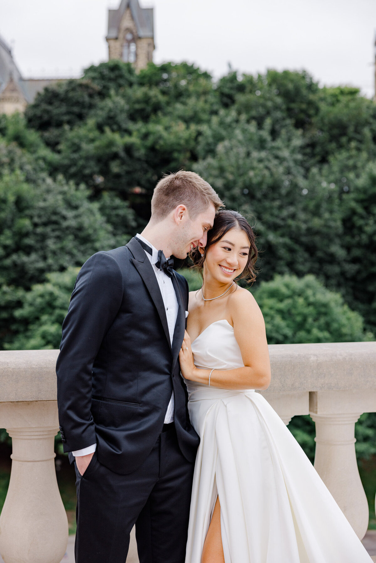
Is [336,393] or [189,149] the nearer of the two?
[336,393]

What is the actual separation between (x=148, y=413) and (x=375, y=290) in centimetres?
1865

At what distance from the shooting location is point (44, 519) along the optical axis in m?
1.95

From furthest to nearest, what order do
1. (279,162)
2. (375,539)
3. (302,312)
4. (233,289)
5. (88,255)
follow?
(279,162) → (88,255) → (302,312) → (375,539) → (233,289)

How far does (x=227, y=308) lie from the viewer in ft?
6.63

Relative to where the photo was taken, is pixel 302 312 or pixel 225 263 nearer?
pixel 225 263

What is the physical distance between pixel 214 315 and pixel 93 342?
0.66 m

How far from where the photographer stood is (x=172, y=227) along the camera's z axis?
1862mm

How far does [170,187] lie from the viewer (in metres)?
1.88

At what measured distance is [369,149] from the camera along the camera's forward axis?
2158 centimetres

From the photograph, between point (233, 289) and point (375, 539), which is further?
point (375, 539)

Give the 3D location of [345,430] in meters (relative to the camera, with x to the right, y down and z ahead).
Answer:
(0.73, 0.69, 2.21)

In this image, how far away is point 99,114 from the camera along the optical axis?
24.2 m

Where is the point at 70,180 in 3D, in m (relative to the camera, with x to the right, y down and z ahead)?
(-5.37, -4.60, 21.70)

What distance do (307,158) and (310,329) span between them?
13103mm

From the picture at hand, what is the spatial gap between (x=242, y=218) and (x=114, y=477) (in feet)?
3.92

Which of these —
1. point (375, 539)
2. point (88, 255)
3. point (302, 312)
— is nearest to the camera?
point (375, 539)

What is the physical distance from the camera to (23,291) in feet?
46.4

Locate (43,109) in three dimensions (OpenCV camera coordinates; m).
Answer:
(-7.94, -9.50, 26.25)

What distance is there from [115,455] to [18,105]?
44.7m

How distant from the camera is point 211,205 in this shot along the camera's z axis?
1.94 metres

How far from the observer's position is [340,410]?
2.22 metres

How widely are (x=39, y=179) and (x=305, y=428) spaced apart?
43.8 feet
